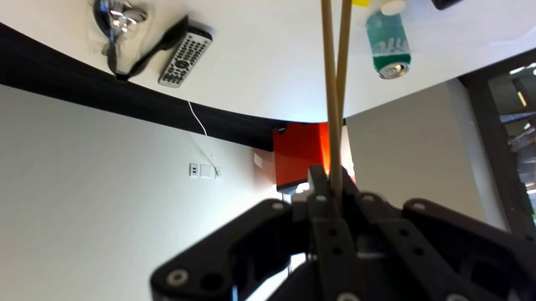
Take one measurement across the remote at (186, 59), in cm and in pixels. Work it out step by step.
Real span ~ 4.7 cm
Edge pixels: (175, 53), (195, 64)
Span in pixels = sqrt((195 - 175)**2 + (64 - 53)**2) = 23 px
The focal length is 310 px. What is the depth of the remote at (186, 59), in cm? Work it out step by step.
Depth = focal length * real span / span in pixels = 310 * 4.7 / 23 = 63.3 cm
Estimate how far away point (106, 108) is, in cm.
225.7
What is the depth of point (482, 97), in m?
2.23
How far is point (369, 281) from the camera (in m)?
0.09
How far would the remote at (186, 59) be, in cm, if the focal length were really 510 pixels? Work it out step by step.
Depth = focal length * real span / span in pixels = 510 * 4.7 / 23 = 104.2 cm
